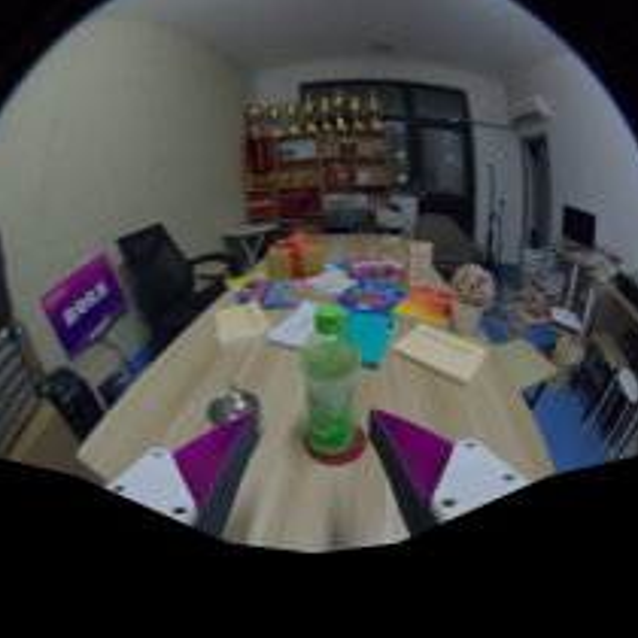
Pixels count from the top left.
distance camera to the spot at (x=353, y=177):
11 feet.
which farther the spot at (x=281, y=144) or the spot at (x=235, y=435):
The spot at (x=281, y=144).
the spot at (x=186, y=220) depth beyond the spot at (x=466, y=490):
7 feet.
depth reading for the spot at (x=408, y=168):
10 feet.
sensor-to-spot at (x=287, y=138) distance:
10 feet.
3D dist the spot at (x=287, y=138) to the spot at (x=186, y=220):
6 feet.
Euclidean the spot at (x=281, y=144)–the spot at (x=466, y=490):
13 feet.
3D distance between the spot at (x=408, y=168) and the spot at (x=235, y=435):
13 feet.
